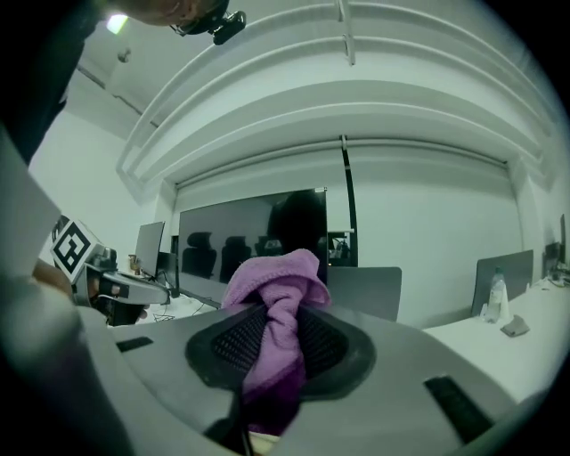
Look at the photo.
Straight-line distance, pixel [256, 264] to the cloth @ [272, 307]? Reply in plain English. Looks like 1.4 in.
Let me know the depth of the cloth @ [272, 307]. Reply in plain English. About 3.7 in.
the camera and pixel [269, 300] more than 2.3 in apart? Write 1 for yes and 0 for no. 1
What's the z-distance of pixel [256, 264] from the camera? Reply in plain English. Close to 4.2 in.
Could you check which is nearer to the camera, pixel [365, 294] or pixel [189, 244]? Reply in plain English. Pixel [365, 294], it seems.
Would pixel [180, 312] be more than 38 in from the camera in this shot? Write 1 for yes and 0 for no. 0
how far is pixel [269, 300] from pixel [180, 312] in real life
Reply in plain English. Just about 26.2 in.
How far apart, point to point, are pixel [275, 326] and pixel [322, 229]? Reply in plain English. The distance is about 9.8 in.
